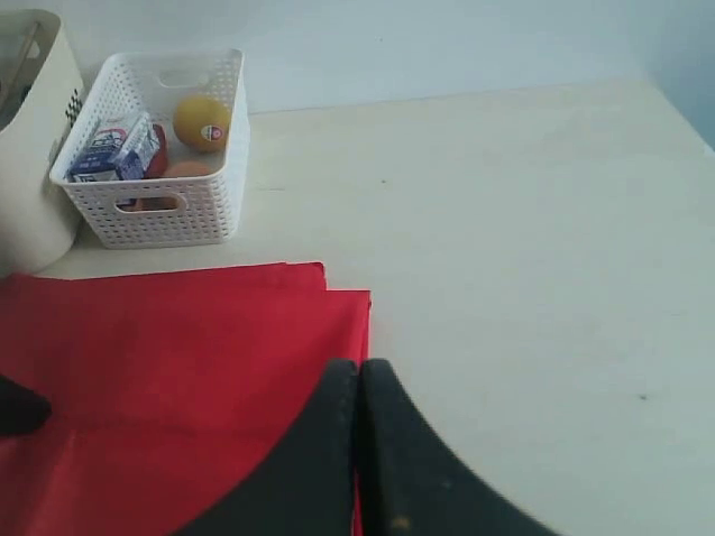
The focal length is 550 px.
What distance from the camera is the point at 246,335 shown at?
42.5 cm

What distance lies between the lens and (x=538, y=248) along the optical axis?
51.2cm

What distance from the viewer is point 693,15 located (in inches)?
25.06

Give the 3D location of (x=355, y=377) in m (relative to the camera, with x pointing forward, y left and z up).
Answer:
(0.107, 0.000, -0.021)

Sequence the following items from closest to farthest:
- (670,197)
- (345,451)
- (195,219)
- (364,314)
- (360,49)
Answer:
(345,451) → (364,314) → (195,219) → (670,197) → (360,49)

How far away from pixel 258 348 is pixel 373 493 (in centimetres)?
34.3

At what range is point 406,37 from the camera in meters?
0.62

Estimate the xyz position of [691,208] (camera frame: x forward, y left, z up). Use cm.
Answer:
(54.2, -32.4, 5.9)

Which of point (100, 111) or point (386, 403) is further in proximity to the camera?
point (100, 111)

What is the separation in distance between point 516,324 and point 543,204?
15.4 cm

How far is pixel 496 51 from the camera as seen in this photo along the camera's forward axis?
0.64 meters

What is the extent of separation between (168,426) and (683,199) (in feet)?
1.68

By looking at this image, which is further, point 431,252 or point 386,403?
point 431,252

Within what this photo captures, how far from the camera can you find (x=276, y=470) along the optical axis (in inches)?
3.02

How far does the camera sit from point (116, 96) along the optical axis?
0.58m

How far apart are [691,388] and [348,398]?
1.338ft

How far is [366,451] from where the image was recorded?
9.7 cm

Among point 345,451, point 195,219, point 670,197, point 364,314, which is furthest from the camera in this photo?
point 670,197

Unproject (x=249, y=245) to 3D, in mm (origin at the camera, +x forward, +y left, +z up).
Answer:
(523, 102, 22)

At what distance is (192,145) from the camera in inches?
23.32

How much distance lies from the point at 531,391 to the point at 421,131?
336 mm

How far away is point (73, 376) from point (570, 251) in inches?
16.74

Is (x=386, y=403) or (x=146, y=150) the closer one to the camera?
(x=386, y=403)
